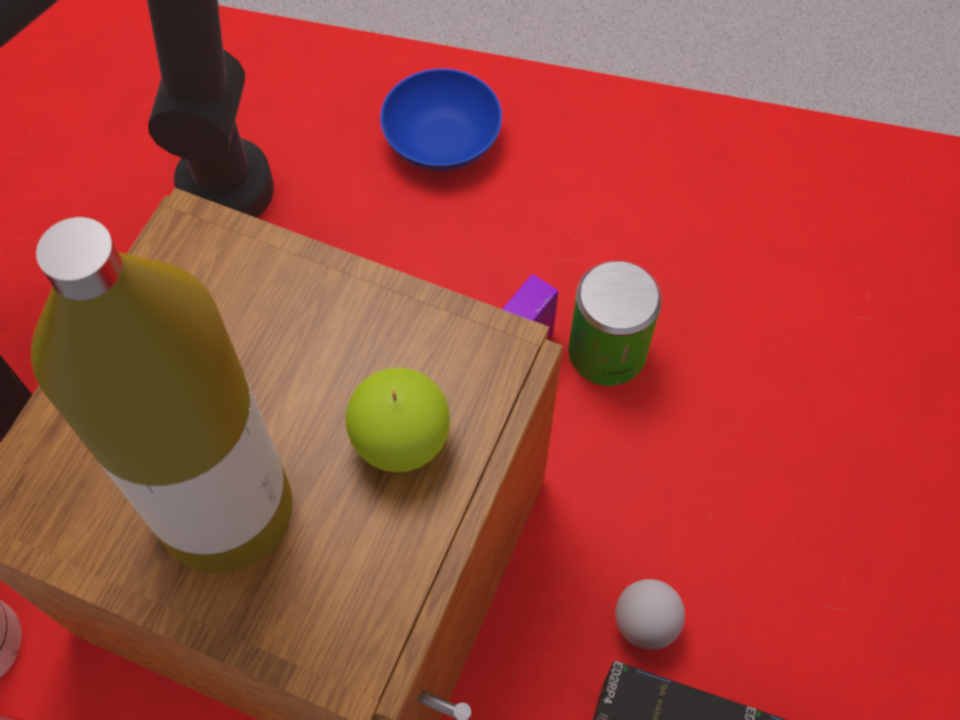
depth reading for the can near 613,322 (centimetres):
97.9
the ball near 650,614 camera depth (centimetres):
92.0
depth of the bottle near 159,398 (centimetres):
51.6
